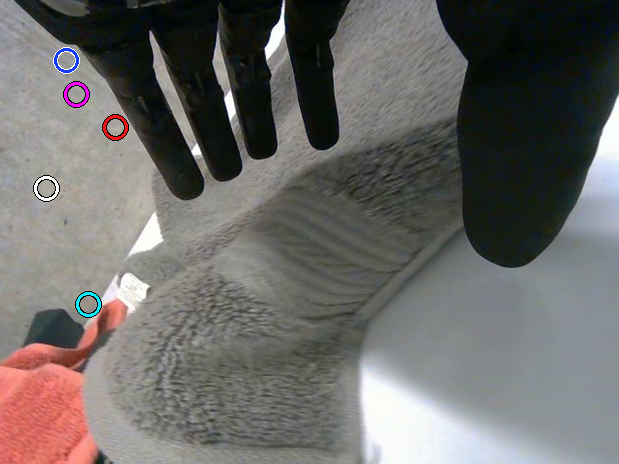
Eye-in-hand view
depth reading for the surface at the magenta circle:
56.0cm.
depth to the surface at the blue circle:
55.0cm.
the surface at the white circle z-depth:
54.8cm.
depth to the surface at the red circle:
59.0cm.
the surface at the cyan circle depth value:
58.6cm.
